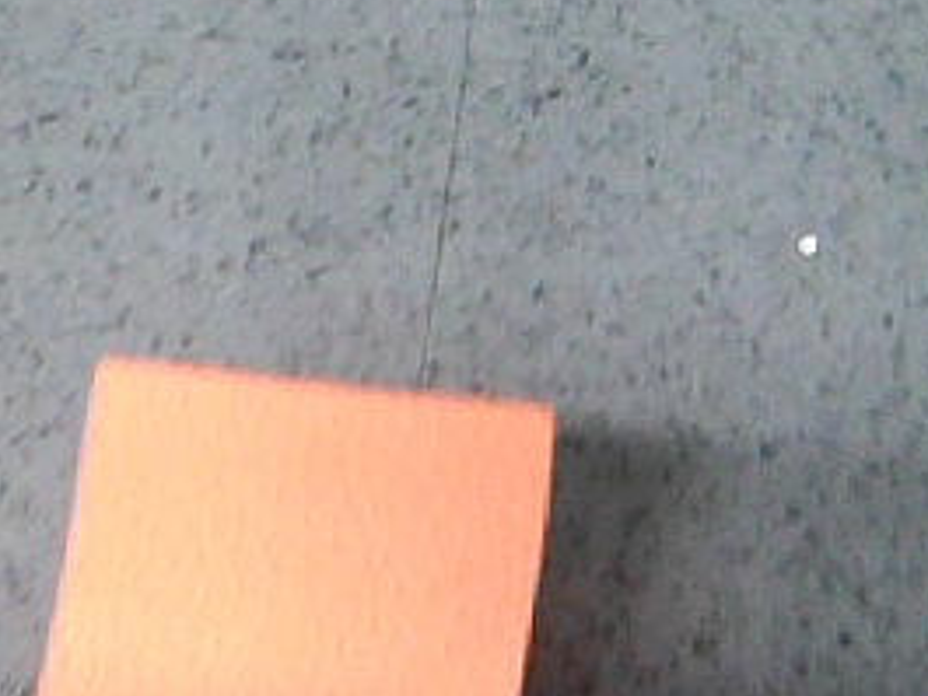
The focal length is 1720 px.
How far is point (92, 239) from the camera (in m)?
0.300
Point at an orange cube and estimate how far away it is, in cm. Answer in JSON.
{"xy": [299, 564], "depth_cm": 21.6}
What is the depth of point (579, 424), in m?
0.283
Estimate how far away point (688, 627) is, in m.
0.272
